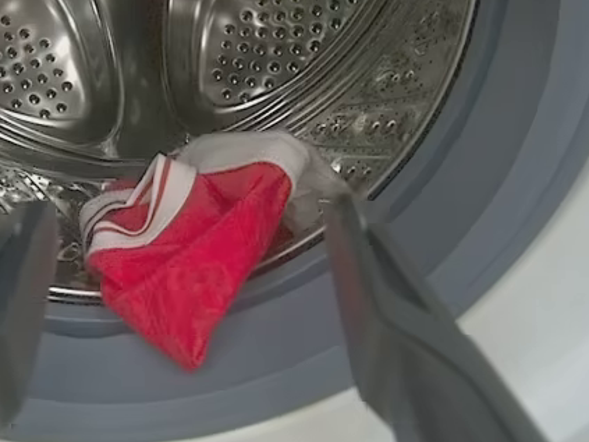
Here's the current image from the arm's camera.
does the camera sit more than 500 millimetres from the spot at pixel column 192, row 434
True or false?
false
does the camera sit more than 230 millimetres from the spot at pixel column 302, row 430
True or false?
true
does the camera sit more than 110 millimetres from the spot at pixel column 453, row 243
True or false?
true
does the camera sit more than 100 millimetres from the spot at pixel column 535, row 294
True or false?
true
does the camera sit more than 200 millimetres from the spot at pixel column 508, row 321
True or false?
true
